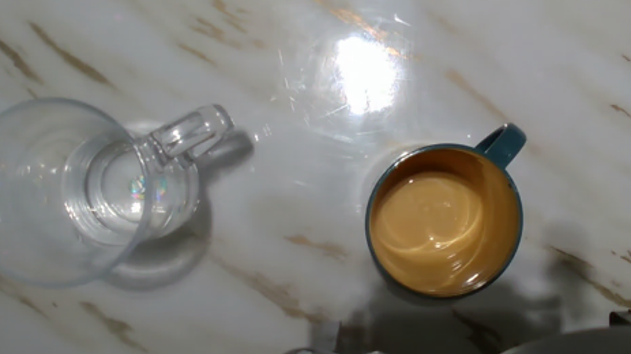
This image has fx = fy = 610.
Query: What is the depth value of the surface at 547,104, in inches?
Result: 16.2 inches
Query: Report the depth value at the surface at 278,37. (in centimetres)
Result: 42.6 centimetres
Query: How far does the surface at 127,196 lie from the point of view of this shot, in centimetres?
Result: 43.5 centimetres
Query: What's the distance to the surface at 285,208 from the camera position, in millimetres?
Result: 429 millimetres
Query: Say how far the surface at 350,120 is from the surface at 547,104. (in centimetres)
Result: 13.5 centimetres
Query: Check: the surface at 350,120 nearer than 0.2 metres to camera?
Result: no
